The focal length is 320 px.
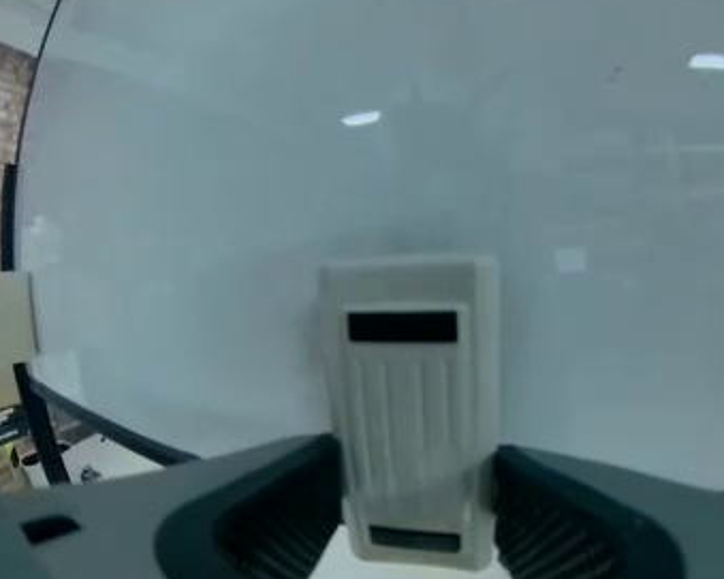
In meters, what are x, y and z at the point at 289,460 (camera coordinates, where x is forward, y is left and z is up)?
(0.079, 0.019, -0.044)

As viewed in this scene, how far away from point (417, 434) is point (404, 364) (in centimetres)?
2.0

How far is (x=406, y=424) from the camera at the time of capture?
86 millimetres

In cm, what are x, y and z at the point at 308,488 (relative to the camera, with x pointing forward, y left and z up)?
(8.0, 1.6, -5.3)

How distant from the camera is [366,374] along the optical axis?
90 mm

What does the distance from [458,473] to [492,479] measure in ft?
0.037

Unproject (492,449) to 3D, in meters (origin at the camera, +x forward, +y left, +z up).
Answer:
(0.082, -0.036, -0.047)

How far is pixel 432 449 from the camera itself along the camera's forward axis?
0.274ft

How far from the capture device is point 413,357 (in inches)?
3.39

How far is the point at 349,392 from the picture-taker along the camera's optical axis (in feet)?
0.301

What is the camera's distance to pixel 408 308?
3.48 inches

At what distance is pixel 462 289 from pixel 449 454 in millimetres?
46

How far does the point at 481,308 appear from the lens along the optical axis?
0.264 feet

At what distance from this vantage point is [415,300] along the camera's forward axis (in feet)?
0.288

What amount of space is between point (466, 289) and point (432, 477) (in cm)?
5.5

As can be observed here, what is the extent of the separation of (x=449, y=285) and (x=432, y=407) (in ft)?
0.110

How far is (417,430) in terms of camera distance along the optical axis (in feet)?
0.278
